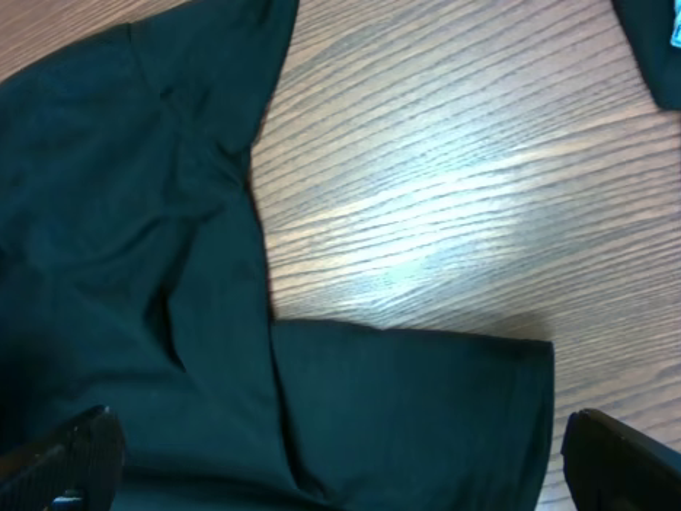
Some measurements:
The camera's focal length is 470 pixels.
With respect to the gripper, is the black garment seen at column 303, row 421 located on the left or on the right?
Left
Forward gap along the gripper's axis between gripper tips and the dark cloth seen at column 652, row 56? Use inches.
9.8 in
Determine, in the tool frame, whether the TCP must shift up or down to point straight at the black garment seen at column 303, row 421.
Down
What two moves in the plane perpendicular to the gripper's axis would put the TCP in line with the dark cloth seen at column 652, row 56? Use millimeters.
192 mm to the right, 66 mm up
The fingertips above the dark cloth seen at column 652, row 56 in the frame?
No
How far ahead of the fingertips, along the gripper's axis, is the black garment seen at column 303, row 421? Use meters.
0.202 m
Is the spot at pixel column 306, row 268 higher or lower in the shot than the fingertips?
Higher
